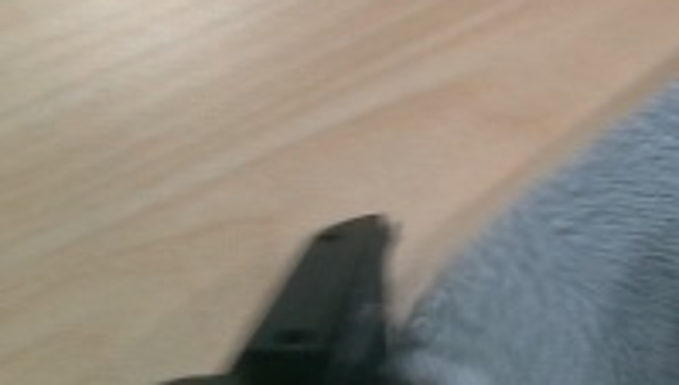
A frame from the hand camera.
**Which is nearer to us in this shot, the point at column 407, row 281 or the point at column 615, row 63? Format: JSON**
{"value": "point at column 407, row 281"}

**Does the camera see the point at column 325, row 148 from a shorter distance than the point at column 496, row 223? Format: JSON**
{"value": false}

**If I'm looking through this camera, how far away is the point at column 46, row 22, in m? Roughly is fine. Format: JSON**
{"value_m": 0.16}

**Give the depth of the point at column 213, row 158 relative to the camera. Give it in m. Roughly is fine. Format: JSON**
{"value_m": 0.14}

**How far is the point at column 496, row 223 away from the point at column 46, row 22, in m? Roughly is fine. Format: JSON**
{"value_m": 0.10}

